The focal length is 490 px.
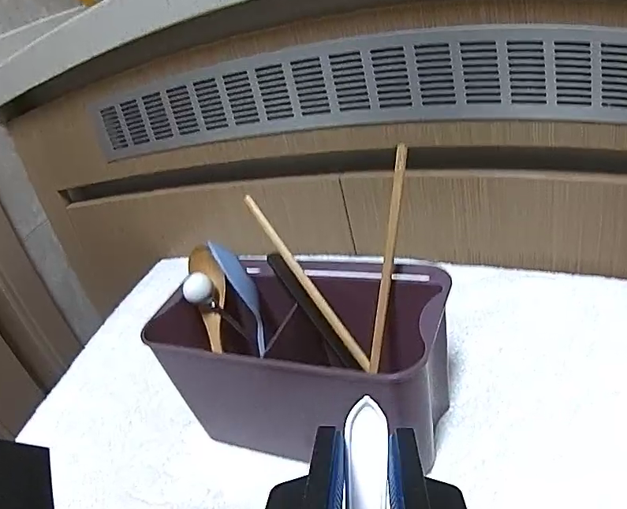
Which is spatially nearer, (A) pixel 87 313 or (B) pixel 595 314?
(B) pixel 595 314

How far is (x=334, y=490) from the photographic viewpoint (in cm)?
8.9

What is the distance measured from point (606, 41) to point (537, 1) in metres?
0.061

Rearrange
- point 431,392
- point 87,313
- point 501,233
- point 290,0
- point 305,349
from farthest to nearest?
point 87,313 > point 501,233 > point 290,0 > point 305,349 > point 431,392

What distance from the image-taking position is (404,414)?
240mm

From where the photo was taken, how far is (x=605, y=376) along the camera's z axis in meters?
0.302

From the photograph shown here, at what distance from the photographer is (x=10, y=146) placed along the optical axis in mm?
626

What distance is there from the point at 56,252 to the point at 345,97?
21.66 inches

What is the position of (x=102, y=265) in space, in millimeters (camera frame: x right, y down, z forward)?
(-330, 10, 709)

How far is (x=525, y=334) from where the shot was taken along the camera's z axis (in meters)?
0.361

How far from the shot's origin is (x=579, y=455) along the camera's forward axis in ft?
0.841

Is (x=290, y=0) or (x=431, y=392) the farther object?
(x=290, y=0)

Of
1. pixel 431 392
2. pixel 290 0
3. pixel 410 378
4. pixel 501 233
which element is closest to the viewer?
pixel 410 378

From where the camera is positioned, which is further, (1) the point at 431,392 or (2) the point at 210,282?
(2) the point at 210,282

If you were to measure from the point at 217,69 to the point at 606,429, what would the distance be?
0.455m

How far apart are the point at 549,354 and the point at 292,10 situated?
358 mm

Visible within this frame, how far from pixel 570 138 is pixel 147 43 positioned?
41.9 centimetres

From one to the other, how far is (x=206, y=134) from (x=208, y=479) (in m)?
0.341

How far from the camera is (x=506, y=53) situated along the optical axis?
340mm

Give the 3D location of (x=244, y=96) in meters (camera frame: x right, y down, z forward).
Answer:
(-0.069, -0.155, 0.455)

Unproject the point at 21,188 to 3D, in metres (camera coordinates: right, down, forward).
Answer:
(-0.451, -0.113, 0.649)

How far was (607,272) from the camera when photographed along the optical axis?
399 mm

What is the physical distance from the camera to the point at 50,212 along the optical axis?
0.688m
